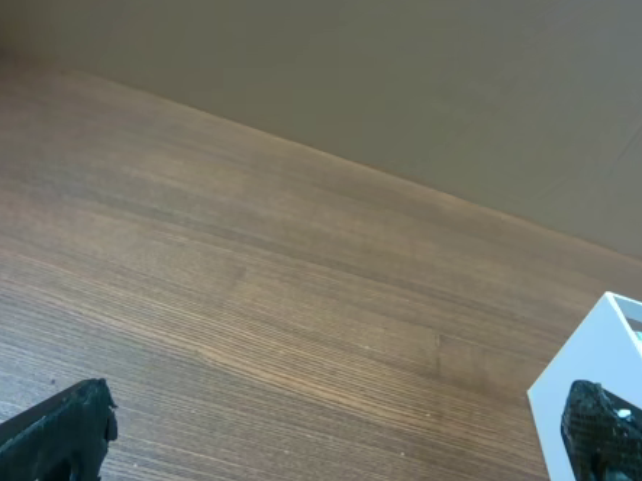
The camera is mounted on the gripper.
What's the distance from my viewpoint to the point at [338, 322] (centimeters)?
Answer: ~35.4 cm
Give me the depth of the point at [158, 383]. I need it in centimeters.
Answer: ~27.2 cm
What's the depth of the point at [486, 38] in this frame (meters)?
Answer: ~0.504 m
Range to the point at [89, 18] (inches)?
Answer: ~22.6 in
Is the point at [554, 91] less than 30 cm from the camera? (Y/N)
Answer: N
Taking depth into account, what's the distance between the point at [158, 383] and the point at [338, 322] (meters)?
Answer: ~0.135 m
